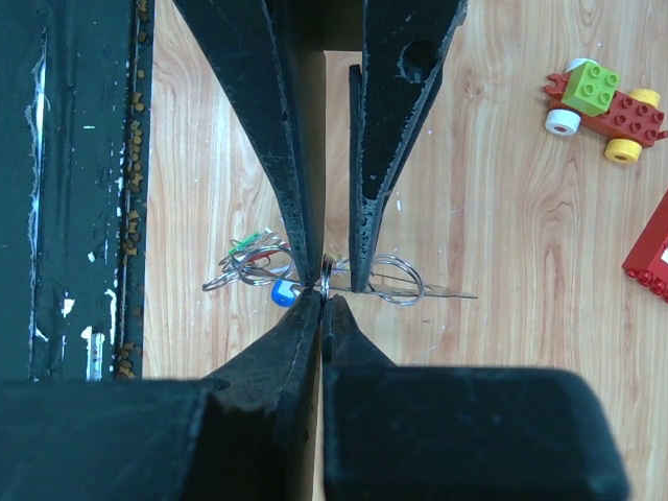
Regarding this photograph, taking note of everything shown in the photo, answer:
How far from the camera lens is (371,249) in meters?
0.131

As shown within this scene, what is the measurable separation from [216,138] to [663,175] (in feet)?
1.362

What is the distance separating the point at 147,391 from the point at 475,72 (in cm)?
42.3

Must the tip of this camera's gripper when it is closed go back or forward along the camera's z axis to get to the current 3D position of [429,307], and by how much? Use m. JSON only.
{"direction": "forward", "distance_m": 0.248}

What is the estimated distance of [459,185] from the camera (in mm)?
397

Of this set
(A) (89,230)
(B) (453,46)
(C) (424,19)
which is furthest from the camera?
(B) (453,46)

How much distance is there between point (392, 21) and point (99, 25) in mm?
367

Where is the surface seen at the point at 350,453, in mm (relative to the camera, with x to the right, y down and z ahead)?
(1, 14, 30)

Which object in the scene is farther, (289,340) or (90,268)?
(90,268)

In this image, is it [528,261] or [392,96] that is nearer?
[392,96]

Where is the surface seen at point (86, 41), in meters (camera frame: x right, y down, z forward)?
(-0.199, -0.168, 0.359)

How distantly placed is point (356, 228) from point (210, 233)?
0.898ft

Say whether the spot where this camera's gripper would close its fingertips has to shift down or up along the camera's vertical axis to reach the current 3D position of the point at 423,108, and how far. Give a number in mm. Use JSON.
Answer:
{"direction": "up", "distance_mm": 50}

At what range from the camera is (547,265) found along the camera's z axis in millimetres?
409

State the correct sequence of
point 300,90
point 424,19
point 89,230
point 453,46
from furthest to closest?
1. point 453,46
2. point 89,230
3. point 300,90
4. point 424,19

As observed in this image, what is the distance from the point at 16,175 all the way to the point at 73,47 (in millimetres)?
112

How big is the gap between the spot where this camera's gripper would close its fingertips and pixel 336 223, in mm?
241

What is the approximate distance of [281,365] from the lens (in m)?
0.085

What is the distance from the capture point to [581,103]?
0.363m

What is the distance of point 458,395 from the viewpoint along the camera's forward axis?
33 mm

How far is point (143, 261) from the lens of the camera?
1.234 feet

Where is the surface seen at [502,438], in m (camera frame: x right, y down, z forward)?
(0.012, 0.013, 0.031)

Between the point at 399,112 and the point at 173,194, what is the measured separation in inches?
12.19

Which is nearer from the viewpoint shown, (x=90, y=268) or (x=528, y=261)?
(x=90, y=268)

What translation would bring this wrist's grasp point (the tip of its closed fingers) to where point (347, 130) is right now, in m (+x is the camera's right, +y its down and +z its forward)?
(0.015, -0.120, 0.236)

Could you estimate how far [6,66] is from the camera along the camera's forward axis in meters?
0.351

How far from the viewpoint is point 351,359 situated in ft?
0.290
